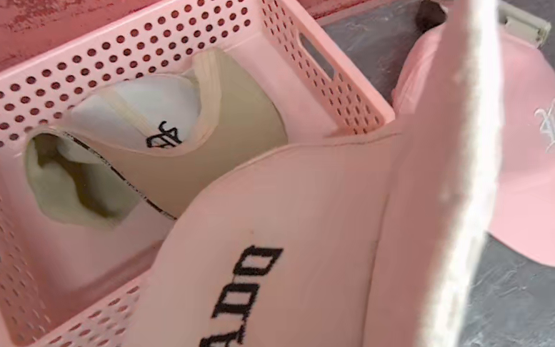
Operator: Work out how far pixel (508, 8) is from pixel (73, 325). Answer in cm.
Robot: Approximately 52.0 cm.
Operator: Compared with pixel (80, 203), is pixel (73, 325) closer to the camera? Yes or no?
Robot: Yes.
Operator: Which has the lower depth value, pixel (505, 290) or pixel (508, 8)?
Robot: Pixel (505, 290).
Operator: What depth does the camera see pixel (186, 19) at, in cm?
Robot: Approximately 54.6 cm.
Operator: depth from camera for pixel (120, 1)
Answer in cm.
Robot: Approximately 54.1 cm.
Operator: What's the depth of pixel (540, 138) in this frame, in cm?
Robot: Approximately 39.4 cm.
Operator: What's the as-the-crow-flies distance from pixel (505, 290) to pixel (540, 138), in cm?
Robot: Approximately 13.1 cm.
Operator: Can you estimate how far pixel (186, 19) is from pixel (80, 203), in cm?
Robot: Approximately 21.0 cm.
